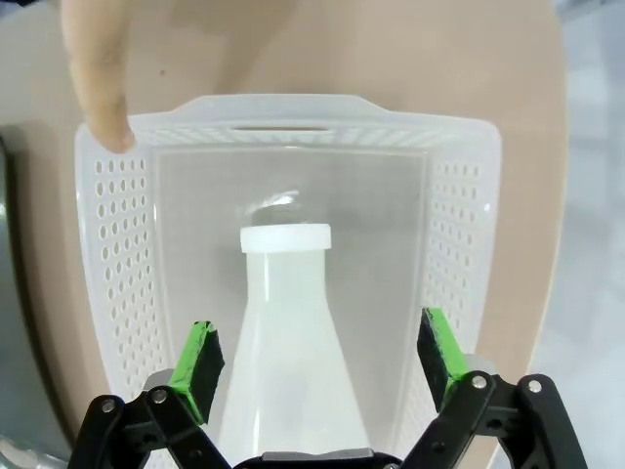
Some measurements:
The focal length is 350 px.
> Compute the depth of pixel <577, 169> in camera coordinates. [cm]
about 76.2 cm
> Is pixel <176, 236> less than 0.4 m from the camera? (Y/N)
Y
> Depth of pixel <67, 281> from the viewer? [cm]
about 24.5 cm
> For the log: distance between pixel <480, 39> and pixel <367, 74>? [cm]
about 9.3 cm
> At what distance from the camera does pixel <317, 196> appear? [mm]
about 232 mm
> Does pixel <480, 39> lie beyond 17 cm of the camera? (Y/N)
Y
